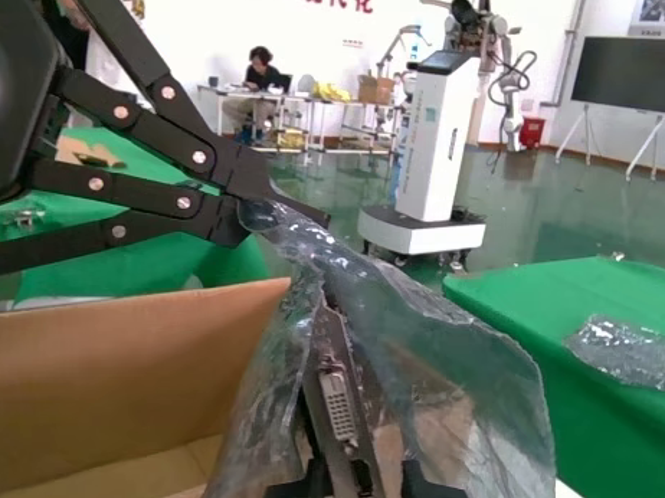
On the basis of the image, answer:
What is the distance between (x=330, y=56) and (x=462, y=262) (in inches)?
135.49

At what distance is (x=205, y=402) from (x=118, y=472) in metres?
0.097

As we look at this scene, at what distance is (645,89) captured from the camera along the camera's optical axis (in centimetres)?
644.7

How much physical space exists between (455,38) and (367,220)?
116.2 centimetres

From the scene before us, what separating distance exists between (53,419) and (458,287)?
775 millimetres

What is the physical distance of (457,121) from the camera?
3.064 metres

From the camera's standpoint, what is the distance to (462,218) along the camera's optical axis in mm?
3281

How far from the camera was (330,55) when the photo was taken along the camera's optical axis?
19.458 ft

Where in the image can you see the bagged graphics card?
[343,422]

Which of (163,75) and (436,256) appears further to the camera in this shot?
(436,256)

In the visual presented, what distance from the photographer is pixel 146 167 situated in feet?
5.675

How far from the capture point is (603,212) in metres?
5.045

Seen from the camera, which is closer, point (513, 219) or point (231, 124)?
point (513, 219)

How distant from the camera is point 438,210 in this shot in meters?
3.168

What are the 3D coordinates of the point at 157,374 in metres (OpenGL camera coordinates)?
(-0.157, -0.113, -0.503)

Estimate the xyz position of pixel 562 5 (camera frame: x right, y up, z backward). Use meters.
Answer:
(2.821, 2.996, -6.974)

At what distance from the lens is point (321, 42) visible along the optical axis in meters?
5.864

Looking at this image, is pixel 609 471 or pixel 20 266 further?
pixel 609 471
